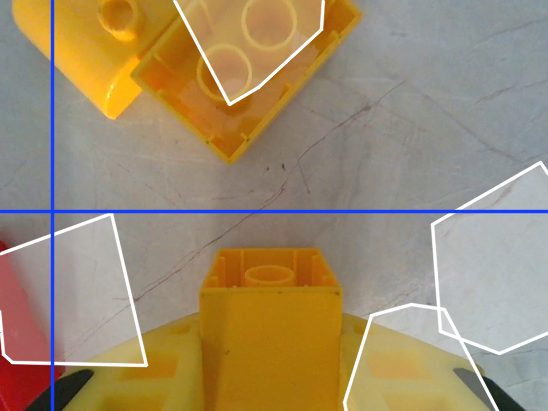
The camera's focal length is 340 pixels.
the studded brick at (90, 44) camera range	0.080 m
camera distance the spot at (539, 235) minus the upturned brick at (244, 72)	0.024 m
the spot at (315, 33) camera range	0.089 m
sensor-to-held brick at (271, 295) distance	0.071 m
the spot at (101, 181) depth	0.104 m
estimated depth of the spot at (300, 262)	0.100 m
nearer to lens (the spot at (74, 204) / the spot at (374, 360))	The spot at (374, 360)
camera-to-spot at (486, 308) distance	0.114 m
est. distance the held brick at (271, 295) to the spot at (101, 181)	0.068 m
